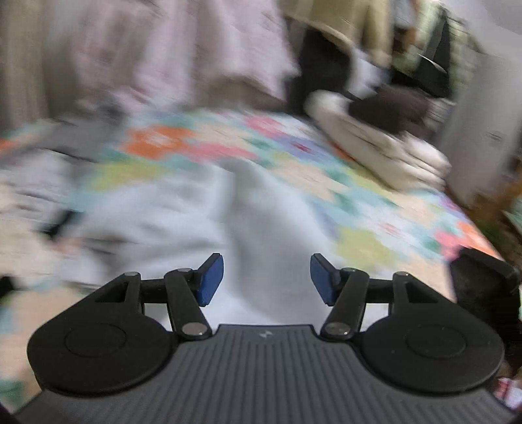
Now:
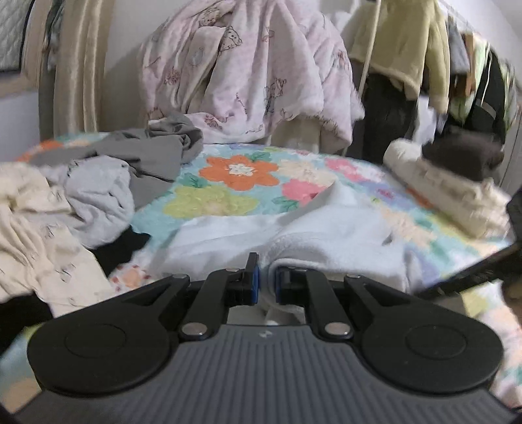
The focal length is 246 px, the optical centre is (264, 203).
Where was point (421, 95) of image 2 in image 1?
[358, 49]
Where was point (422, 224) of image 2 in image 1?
[334, 176]
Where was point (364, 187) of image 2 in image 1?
[278, 142]
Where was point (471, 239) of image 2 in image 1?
[389, 190]
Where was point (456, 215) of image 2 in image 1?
[374, 167]
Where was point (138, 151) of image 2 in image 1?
[66, 137]
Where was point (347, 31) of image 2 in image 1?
out of view
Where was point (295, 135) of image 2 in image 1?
[223, 95]
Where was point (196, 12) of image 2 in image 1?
out of view
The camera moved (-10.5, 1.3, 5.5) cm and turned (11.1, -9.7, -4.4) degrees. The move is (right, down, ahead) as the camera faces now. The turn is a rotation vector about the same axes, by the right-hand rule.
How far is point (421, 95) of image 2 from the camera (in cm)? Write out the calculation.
Match in image 1: (358, 49)
Lens distortion: too large to triangulate
Estimated depth ~ 103.8 cm
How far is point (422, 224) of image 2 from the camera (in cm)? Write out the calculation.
Match in image 1: (334, 176)
Lens distortion: too large to triangulate
Estimated depth ~ 48.5 cm
